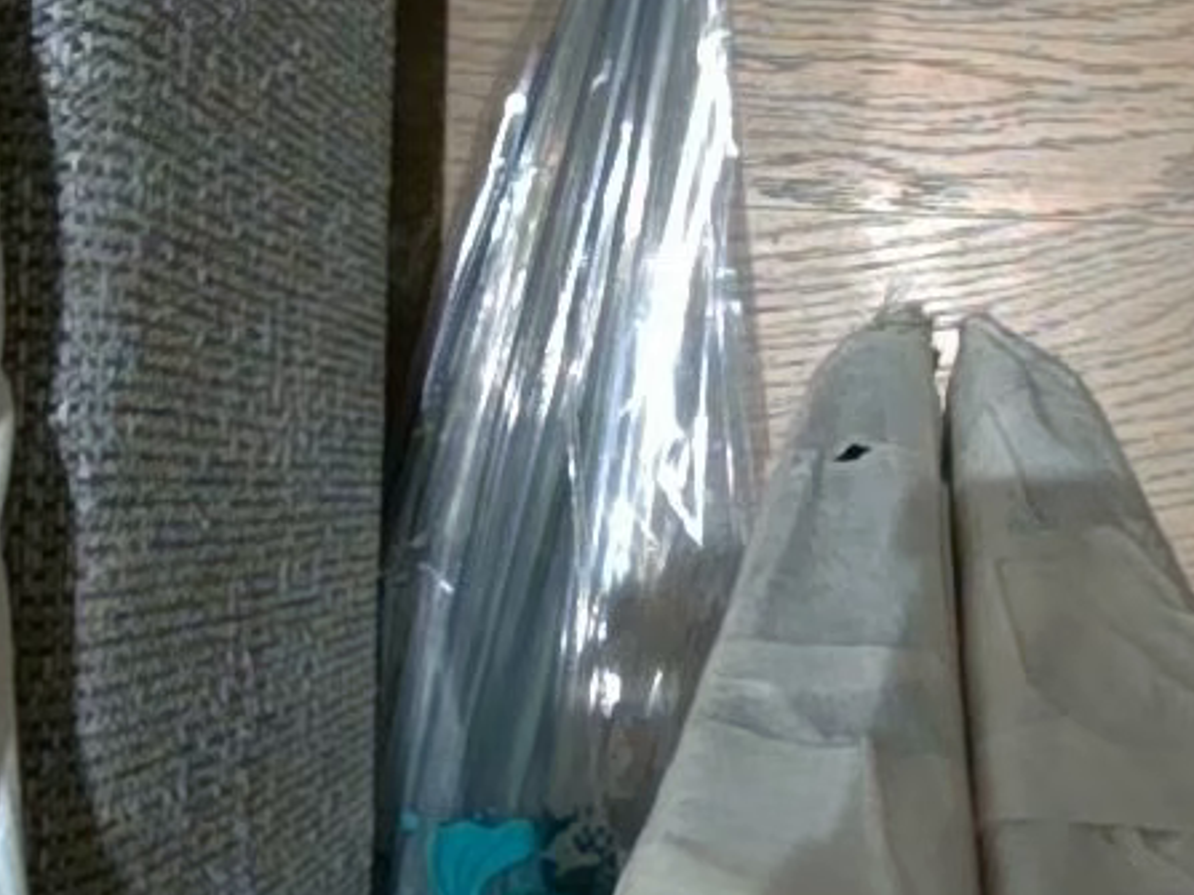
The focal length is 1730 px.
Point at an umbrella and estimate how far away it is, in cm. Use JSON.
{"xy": [586, 442], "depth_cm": 53.7}
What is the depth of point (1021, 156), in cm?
58.9
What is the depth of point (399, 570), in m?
0.543
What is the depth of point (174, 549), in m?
0.320
